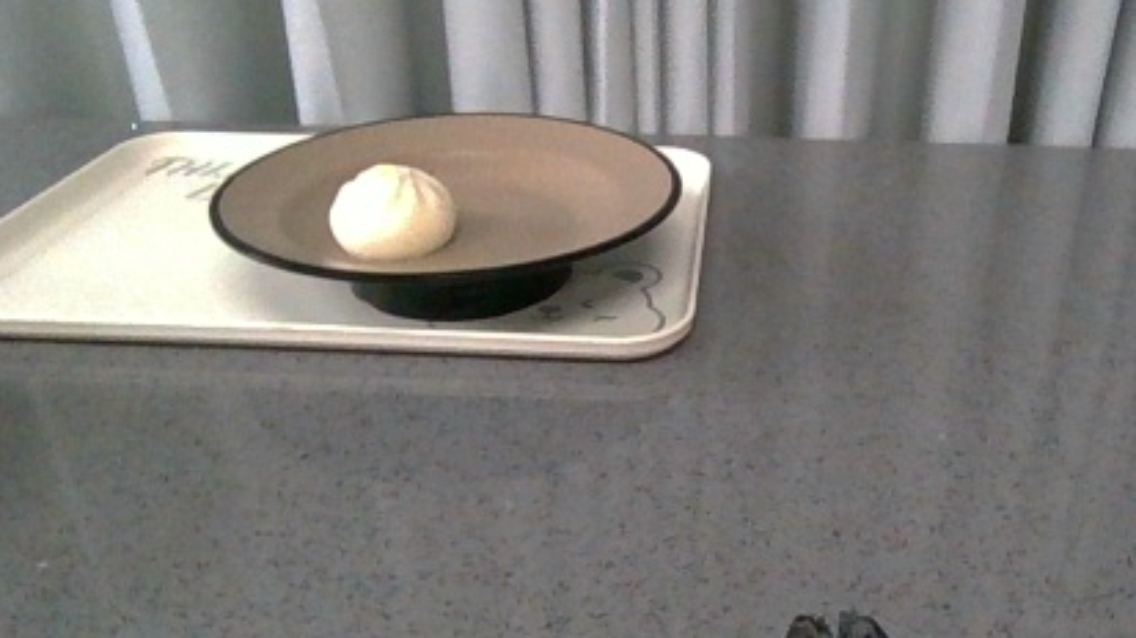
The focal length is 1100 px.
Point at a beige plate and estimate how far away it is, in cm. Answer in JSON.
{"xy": [548, 193], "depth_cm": 59.6}
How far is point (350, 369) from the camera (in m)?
0.486
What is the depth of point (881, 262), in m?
0.605
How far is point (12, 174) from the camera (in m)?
0.704
